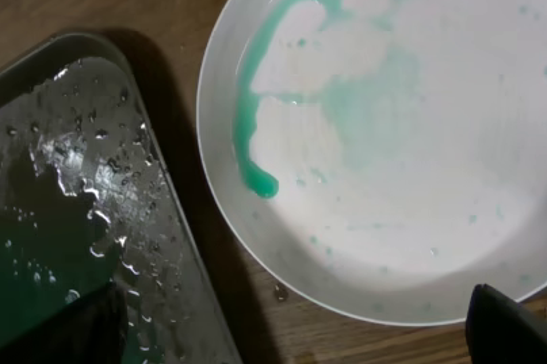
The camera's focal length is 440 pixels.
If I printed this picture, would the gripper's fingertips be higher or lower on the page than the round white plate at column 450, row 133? lower
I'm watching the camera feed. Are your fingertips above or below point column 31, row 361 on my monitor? above
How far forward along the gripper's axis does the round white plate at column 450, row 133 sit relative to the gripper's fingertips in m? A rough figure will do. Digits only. 0.12
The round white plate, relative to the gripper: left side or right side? right
